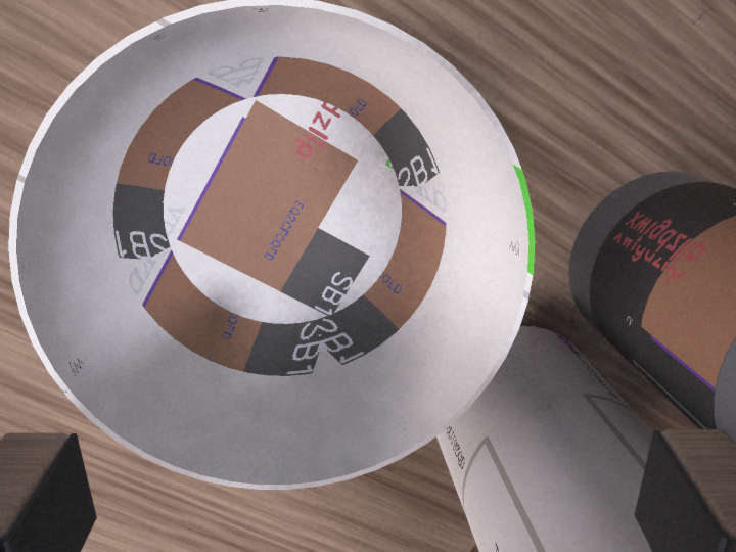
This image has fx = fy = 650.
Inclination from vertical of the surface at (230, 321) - 37°
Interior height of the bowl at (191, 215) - 5 cm
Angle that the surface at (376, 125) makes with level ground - 53°
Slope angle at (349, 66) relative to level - 62°
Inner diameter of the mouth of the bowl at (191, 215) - 10 cm
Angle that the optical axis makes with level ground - 68°
